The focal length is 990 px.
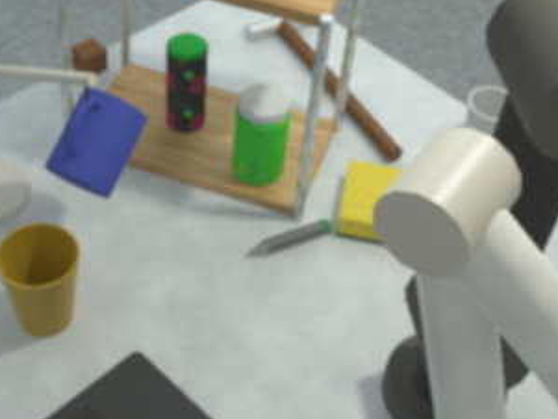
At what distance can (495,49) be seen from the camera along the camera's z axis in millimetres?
761

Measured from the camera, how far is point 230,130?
131.5 cm

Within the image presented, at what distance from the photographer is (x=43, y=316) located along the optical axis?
105.0 cm

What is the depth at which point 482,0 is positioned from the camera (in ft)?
8.725

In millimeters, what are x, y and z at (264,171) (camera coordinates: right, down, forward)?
(-18, -47, 1226)

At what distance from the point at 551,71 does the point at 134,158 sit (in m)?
0.682

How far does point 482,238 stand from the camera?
66.1 cm

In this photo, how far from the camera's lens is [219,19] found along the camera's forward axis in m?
1.502

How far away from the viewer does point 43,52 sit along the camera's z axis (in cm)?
236.9

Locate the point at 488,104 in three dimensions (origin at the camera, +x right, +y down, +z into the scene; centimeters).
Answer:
(27.8, -14.0, 133.0)

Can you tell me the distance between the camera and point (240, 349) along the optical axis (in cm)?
110.4

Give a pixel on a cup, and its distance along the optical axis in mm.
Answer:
(39, 266), 1098 mm
